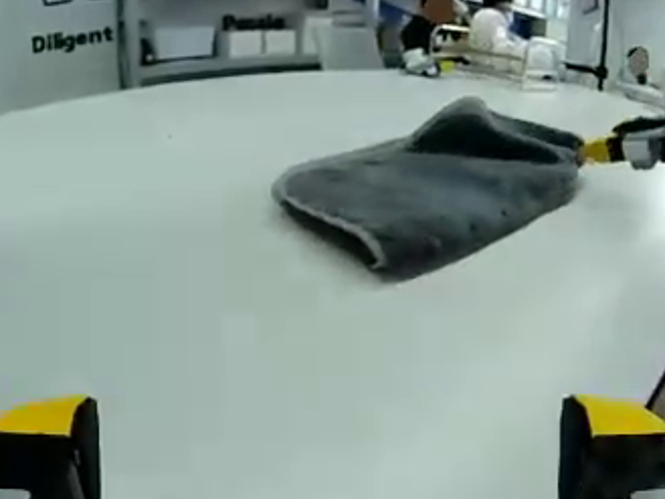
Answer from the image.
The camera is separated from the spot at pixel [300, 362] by twenty centimetres.
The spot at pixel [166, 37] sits two hundred eleven centimetres from the camera.
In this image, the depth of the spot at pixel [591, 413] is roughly nine centimetres.
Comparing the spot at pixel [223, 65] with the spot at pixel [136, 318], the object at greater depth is the spot at pixel [223, 65].
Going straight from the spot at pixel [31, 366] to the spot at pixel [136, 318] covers seven centimetres.
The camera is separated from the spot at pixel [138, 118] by sixty-six centimetres.
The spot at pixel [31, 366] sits eighteen centimetres from the camera.
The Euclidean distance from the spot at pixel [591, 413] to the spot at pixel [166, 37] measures two hundred fifty-nine centimetres.
